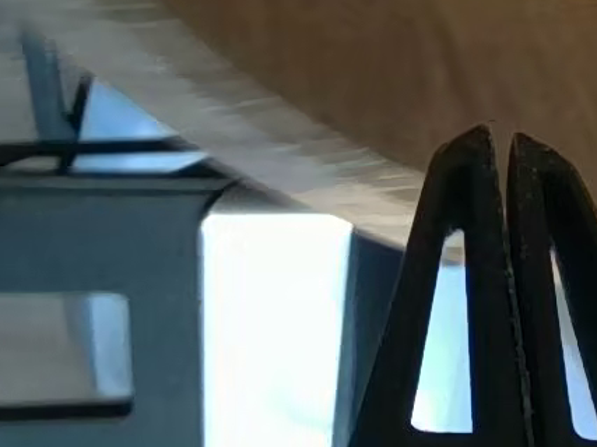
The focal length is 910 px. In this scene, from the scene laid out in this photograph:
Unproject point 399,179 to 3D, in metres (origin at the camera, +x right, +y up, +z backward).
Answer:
(0.021, 0.009, -0.186)

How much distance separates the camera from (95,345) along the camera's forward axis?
0.355 metres

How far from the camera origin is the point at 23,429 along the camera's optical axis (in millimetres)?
370

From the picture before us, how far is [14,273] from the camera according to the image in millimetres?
330

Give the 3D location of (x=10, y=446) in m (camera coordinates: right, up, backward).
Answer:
(-0.110, -0.086, -0.374)

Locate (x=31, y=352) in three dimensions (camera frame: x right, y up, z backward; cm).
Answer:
(-9.7, -4.7, -35.4)

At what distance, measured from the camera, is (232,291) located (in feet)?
1.088

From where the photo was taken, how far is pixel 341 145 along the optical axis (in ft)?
0.593

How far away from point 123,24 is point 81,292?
7.59 inches

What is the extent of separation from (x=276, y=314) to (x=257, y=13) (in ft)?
0.556

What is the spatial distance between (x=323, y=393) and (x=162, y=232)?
94mm

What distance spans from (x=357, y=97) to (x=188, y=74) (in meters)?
0.044

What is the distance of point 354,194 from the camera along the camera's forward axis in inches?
7.36

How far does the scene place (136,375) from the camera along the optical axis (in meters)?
0.353

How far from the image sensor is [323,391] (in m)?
0.361

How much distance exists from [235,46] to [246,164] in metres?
0.022

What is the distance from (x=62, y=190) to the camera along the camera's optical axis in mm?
313
